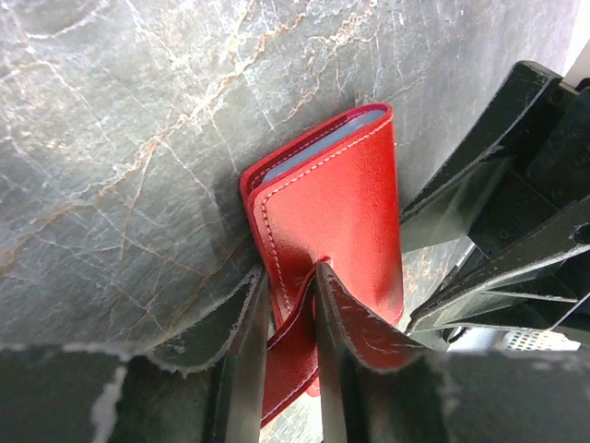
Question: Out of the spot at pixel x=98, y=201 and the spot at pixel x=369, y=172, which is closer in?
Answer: The spot at pixel x=98, y=201.

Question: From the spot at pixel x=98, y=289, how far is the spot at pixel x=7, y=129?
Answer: Around 44 mm.

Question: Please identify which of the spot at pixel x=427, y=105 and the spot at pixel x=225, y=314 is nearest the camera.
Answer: The spot at pixel x=225, y=314.

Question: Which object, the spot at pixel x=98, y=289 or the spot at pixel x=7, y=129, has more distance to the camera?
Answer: The spot at pixel x=98, y=289.

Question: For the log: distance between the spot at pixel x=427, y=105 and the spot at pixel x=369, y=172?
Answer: Around 97 mm.

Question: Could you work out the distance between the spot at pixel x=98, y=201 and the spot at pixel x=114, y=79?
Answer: Around 29 mm.

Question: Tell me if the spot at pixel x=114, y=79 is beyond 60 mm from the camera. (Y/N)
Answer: Y.

